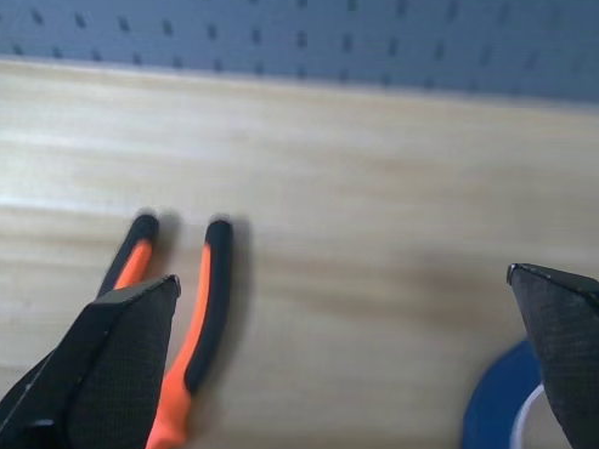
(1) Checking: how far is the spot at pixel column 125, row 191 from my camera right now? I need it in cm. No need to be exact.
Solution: 24 centimeters
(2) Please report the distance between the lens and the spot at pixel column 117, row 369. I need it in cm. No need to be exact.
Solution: 7 centimeters
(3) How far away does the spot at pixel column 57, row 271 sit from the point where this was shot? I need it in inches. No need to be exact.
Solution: 9 inches
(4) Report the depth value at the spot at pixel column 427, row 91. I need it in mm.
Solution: 282 millimeters
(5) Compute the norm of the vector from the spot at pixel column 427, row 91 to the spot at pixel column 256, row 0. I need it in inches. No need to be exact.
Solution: 4 inches
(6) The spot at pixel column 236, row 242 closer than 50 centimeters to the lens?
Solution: yes
